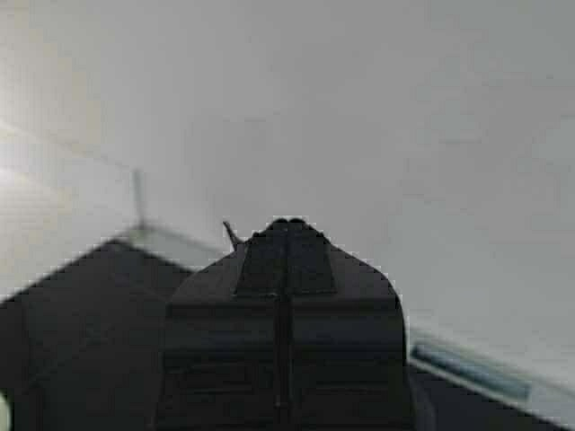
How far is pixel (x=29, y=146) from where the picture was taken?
About 113.8cm
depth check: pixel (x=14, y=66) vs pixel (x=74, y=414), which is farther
Pixel (x=14, y=66)
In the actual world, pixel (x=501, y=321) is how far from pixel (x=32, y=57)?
About 89.3cm
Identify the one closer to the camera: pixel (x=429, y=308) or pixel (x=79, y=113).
Pixel (x=429, y=308)
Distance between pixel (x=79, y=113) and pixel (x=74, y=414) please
About 55.4cm
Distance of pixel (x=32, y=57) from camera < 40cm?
No
